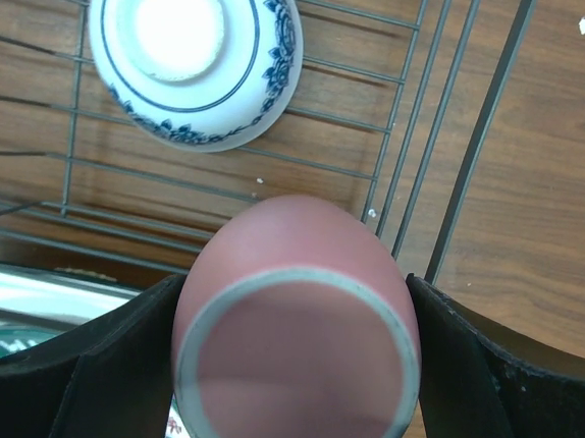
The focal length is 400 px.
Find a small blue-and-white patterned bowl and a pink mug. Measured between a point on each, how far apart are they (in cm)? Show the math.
Small blue-and-white patterned bowl: at (200, 60), depth ≈ 18.1 cm
Pink mug: at (297, 347), depth ≈ 10.6 cm
Offset in the image plane ≈ 11.7 cm
Depth offset = 18.1 - 10.6 = 7.5 cm
Total distance = √(offset in the image plane² + depth offset²) = √(11.7² + 7.5²) = 13.9 cm
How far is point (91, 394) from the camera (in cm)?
7.9
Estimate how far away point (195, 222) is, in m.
0.286
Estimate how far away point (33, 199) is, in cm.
27.9
